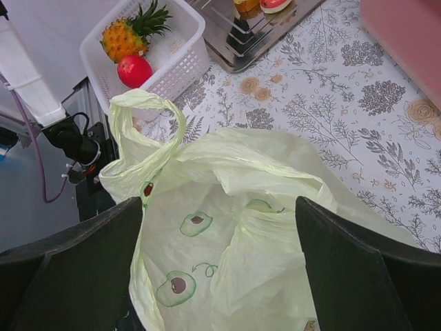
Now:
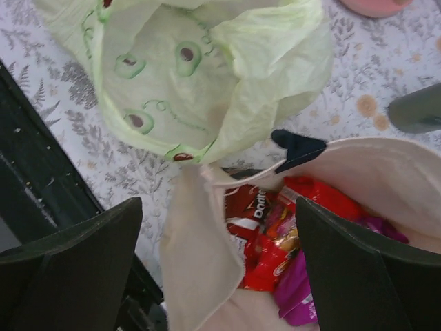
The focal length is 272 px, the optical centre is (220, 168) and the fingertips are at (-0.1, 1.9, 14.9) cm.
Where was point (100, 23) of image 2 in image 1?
[143, 208]
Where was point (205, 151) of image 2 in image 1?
out of view
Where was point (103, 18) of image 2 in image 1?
[145, 204]
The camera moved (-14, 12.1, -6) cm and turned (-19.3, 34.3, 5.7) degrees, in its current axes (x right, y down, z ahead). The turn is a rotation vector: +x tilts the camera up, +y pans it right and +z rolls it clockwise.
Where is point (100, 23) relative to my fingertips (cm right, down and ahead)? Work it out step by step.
In image 1: (143, 208)
Lens distortion: small
Corrected for the turn = (143, 208) rotated by (19.3, -34.3, -5.7) degrees = (-105, 131)
Disparity in x = -105 - 100 = -205 px
Pixels from centre = -105 - 220 = -325 px
Depth = (focal length * move right - pixels from centre * move ahead) / disparity = (272 * (-14) - (-325) * (-6)) / (-205) = (-3808 - 1950) / (-205) = -5758 / (-205) = 28.1 cm
Right of the camera: about -12.6 cm
Down from the camera: about -15.2 cm
From the fingertips = (right, down, depth) - fingertips = (-12.6, -15.2, 28.1) - (-0.1, 1.9, 14.9) = (-12.5, -17.1, 13.2) cm
Between the fingers? no
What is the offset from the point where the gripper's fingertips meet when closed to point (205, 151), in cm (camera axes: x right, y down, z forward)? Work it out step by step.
In image 1: out of view, so can't triangulate
Estimated depth: about 29.8 cm
Right of the camera = (x - centre x) * depth / focal length = (205 - 220) * 29.8 / 272 = -1.6 cm
Down from the camera = (y - centre y) * depth / focal length = (151 - 168) * 29.8 / 272 = -1.9 cm
From the fingertips = (right, down, depth) - fingertips = (-1.6, -1.9, 29.8) - (-0.1, 1.9, 14.9) = (-1.5, -3.8, 14.9) cm
Between the fingers? no
